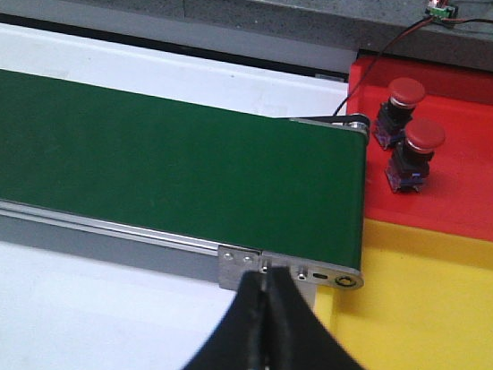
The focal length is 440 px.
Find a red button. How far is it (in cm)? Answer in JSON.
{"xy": [406, 90], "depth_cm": 45.7}
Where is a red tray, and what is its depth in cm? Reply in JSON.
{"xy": [486, 190], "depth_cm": 47.9}
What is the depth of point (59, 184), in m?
0.36
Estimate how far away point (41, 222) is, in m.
0.36
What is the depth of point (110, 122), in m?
0.41
